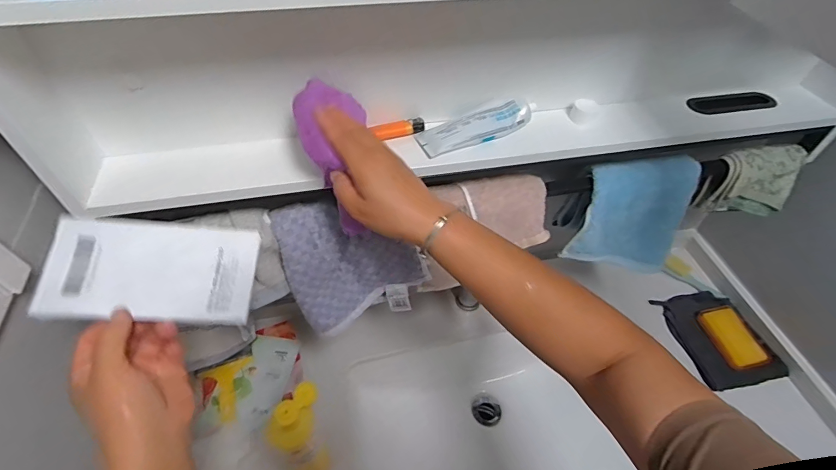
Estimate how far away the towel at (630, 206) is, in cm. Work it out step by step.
Endpoints: (683, 155), (639, 271)
Real size ~ 18.2 cm
Size in pixels = sqrt((683 - 639)**2 + (271 - 155)**2) = 124 px
Focal length ~ 420 px
Depth = focal length * real size / size in pixels = 420 * 18.2 / 124 = 61.6 cm
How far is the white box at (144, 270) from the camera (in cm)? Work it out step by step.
Endpoints: (43, 266), (253, 280)
Real size ~ 18.3 cm
Size in pixels = sqrt((253 - 43)**2 + (280 - 266)**2) = 210 px
Depth = focal length * real size / size in pixels = 420 * 18.3 / 210 = 36.6 cm
